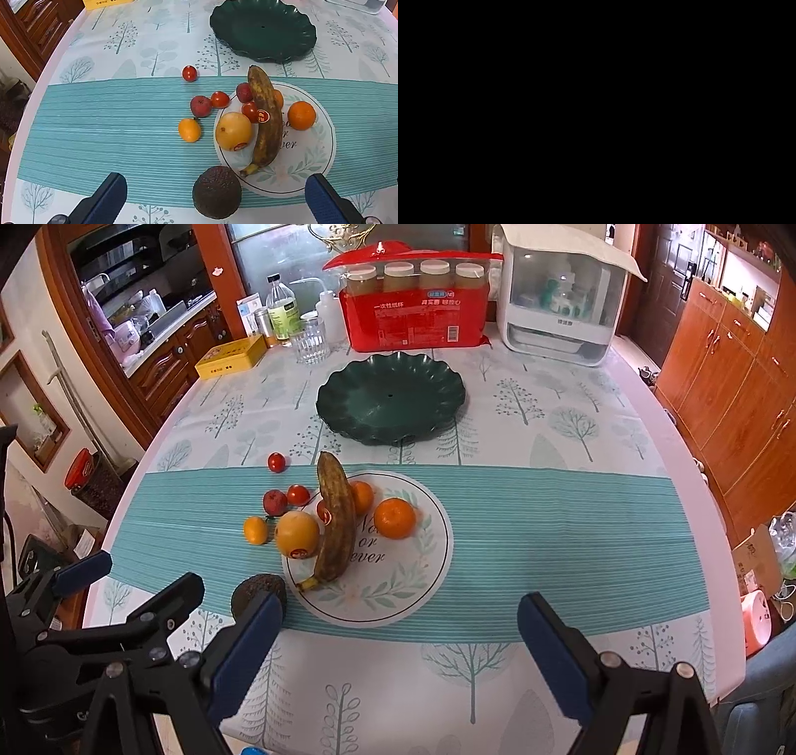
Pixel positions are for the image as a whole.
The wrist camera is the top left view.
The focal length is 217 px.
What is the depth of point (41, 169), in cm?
30.0
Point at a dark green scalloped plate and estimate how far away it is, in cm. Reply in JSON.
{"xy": [299, 40], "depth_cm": 43.2}
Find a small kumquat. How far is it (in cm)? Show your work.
Pixel: (189, 129)
Opposite edges: (189, 118), (189, 142)
Apparent size = 142 - 118 = 24 px
True size ≈ 3.5 cm
Distance = focal length · true size / apparent size = 217 · 3.5 / 24 = 31.6 cm
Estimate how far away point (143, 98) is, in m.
0.372
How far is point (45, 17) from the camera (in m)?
1.062
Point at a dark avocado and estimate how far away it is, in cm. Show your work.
Pixel: (216, 191)
Opposite edges: (192, 192), (242, 192)
Apparent size = 242 - 192 = 50 px
True size ≈ 5.9 cm
Distance = focal length · true size / apparent size = 217 · 5.9 / 50 = 25.6 cm
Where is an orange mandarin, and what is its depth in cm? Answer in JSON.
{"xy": [301, 115], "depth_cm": 31.1}
